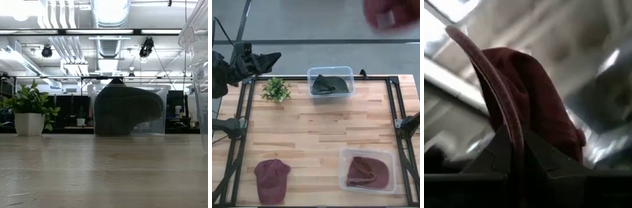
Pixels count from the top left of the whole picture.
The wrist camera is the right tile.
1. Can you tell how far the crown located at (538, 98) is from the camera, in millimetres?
154
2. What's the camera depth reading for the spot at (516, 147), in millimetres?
83
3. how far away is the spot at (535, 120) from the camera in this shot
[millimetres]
150
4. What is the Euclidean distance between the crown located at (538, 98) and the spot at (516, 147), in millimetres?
76
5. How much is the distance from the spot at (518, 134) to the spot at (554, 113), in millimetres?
73
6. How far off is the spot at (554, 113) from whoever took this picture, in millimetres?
154
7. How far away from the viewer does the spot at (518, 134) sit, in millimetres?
86
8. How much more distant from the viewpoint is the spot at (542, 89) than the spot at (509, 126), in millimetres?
71
